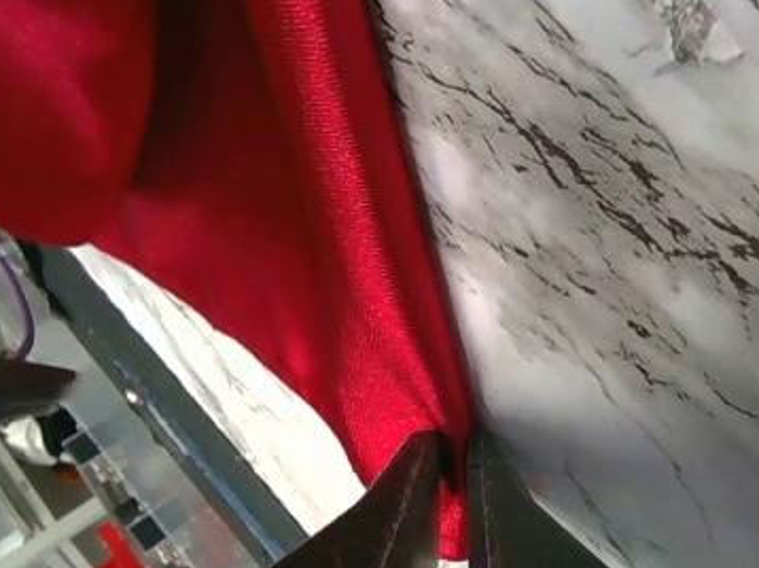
The red cloth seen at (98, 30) is on the left or the right of the end effector?
Answer: left
how far do the fingers have to go forward to get to the red cloth
I need it in cm.
Answer: 3.2
